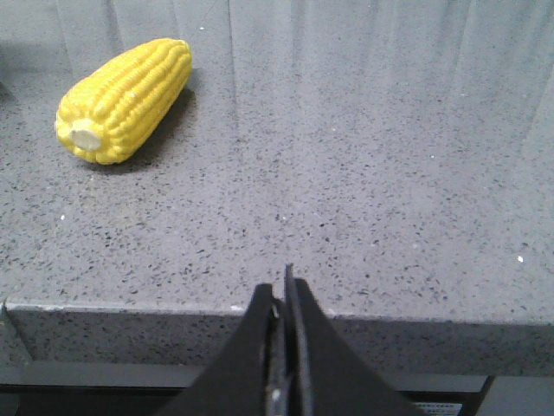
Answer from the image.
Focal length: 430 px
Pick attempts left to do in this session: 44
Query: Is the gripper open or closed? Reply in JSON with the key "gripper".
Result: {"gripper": "closed"}
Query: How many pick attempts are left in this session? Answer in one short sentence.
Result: There are 44 pick attempts left.
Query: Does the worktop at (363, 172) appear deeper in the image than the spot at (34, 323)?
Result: yes
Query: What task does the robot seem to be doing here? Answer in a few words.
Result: Probably reaching to pick something up
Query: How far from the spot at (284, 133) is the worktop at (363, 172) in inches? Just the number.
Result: 2.8
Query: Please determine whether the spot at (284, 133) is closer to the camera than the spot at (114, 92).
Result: no
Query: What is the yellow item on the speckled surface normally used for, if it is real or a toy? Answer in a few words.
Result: Eating, or pretend food play
